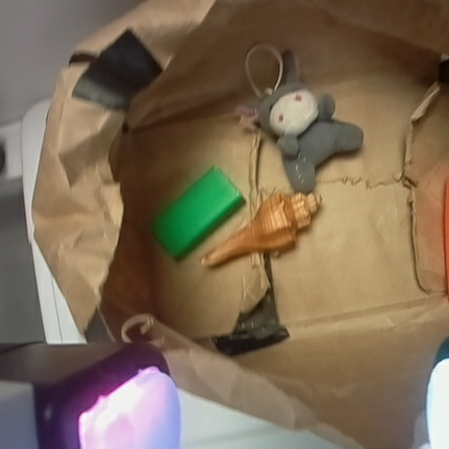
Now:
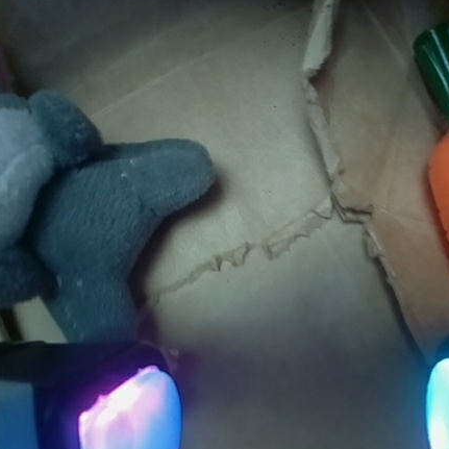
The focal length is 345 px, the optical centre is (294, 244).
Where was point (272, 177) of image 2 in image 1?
[380, 155]
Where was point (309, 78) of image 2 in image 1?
[412, 121]
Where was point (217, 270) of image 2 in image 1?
[344, 182]
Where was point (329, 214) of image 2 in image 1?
[399, 179]
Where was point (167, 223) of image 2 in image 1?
[331, 156]
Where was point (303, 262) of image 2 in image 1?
[380, 194]
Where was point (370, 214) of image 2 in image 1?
[416, 186]
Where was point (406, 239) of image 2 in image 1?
[428, 203]
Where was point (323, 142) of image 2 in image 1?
[408, 148]
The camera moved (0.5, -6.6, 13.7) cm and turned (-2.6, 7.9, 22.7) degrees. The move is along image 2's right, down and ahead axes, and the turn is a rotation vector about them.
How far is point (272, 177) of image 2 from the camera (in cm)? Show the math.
In image 1: (380, 155)
Lens distortion: small
Without the rotation = (380, 155) rotated by (2.6, -7.9, -22.7) degrees = (289, 123)
Disparity in y = 123 - 177 = -54 px
Pixels from centre = 123 - 244 = -121 px
Depth = (focal length · move down - pixels from centre · move ahead) / disparity = (345 · (-6.6) - (-121) · 13.7) / (-54) = (-2277 - (-1657.7)) / (-54) = -619.3 / (-54) = 11.5 cm
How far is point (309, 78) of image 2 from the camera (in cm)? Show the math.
In image 1: (412, 121)
Lens distortion: small
Without the rotation = (412, 121) rotated by (2.6, -7.9, -22.7) degrees = (306, 80)
Disparity in x = 306 - 309 = -3 px, too small to triangulate
Estimated depth ≈ 9.3 cm
